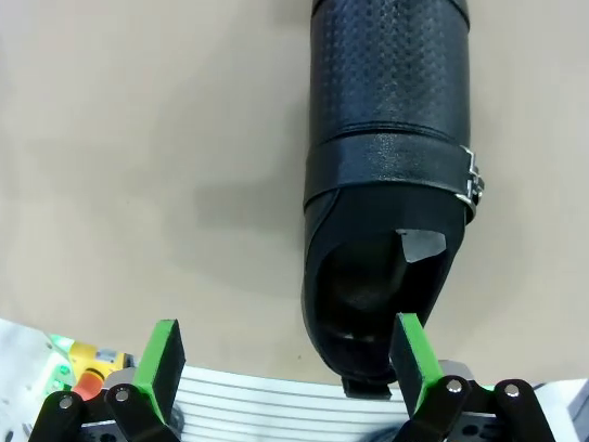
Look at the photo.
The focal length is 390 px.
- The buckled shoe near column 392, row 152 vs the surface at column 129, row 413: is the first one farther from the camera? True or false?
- True.
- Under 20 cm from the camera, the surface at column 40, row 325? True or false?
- False.
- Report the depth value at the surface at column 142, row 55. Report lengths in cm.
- About 21.0 cm from the camera.
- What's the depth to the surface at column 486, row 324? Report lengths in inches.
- Estimated at 11.7 in.
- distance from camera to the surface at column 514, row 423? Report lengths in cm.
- Maybe 7.7 cm.
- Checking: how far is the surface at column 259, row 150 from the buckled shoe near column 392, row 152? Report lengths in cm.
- I'd say 10.5 cm.
